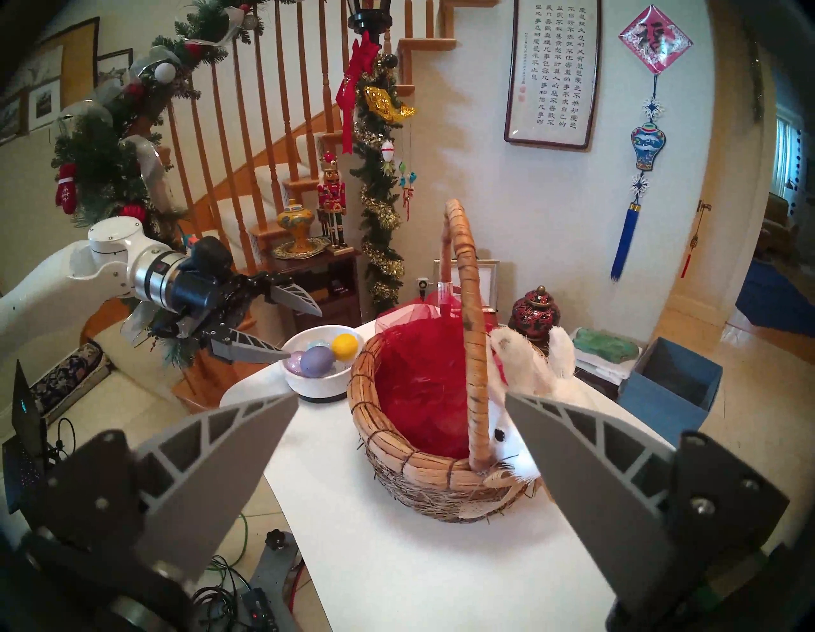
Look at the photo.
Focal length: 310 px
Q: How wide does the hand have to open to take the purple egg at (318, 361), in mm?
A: 47
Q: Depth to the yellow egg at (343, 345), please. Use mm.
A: 461
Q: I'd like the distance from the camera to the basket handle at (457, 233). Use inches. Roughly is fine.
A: 9
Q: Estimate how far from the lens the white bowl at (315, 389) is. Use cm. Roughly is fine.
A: 43
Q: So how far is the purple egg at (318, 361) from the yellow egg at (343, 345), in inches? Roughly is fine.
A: 2
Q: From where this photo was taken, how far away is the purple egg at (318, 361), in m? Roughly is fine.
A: 0.41
